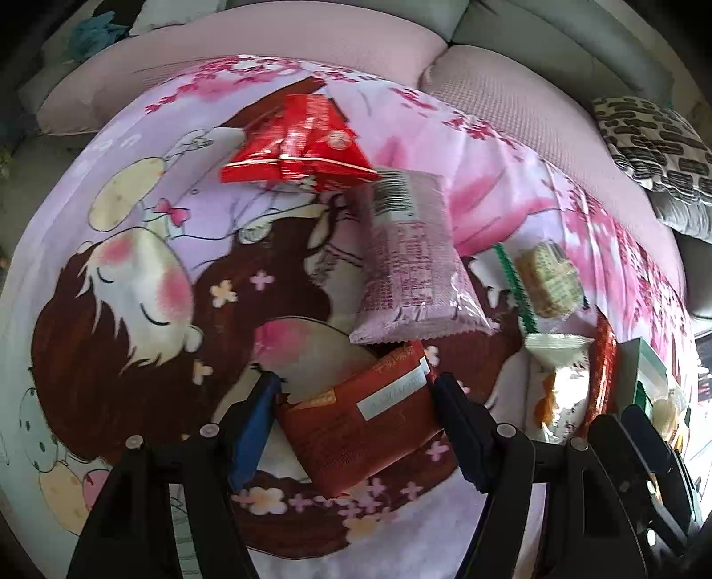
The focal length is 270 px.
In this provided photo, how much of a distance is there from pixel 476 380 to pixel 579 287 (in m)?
0.109

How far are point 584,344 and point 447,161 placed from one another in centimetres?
16.7

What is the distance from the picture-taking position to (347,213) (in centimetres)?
14.9

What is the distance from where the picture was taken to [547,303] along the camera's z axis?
0.451 feet

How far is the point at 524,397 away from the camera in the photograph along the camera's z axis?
0.440ft

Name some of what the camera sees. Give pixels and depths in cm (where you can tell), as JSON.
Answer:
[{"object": "clear-wrapped round biscuit", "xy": [547, 280]}, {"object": "lilac packet", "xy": [410, 258], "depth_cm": 11.2}, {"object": "pink cartoon-print blanket", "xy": [133, 267], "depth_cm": 11.6}, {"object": "dark red packet", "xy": [356, 427], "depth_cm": 10.0}]

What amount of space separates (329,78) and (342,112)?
0.077m

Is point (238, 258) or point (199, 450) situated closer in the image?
point (199, 450)

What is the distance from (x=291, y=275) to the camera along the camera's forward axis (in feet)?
0.443

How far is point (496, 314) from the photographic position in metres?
0.147

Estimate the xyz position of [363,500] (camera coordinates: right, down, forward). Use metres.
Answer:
(0.004, 0.094, 0.108)

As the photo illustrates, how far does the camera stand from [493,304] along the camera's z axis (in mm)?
149

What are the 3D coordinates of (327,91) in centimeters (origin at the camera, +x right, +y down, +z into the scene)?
(-2.5, -19.1, 18.7)

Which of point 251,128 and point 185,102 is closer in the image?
point 251,128

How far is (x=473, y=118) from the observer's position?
22.3 cm

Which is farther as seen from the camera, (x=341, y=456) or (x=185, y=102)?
(x=185, y=102)

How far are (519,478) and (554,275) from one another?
139 mm

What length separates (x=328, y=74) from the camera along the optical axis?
20.4 cm
